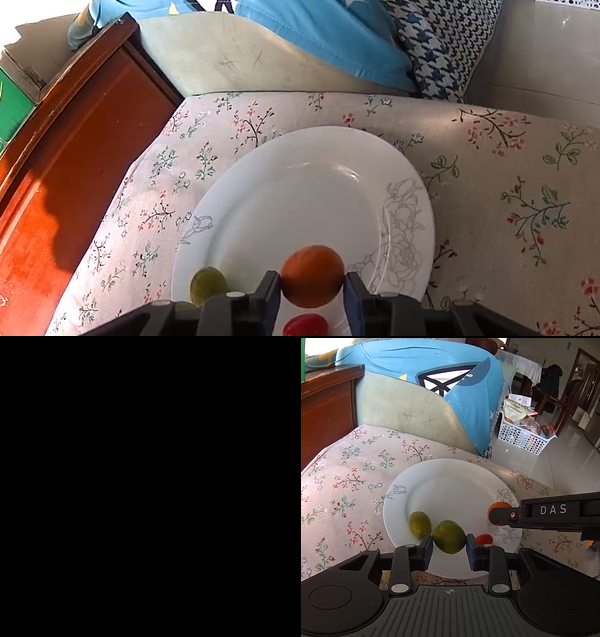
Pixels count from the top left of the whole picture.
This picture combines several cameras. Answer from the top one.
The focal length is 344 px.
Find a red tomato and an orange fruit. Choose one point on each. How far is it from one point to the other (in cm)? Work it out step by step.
Red tomato: pixel (305, 330), depth ≈ 18.3 cm
Orange fruit: pixel (313, 275), depth ≈ 13.6 cm
Difference in the image plane ≈ 4.4 cm
Depth difference = 18.3 - 13.6 = 4.7 cm
Straight-line distance = √(difference in the image plane² + depth difference²) = √(4.4² + 4.7²) = 6.4 cm
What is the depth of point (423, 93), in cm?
32.1
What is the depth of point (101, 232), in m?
0.38
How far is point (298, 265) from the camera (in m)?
0.14
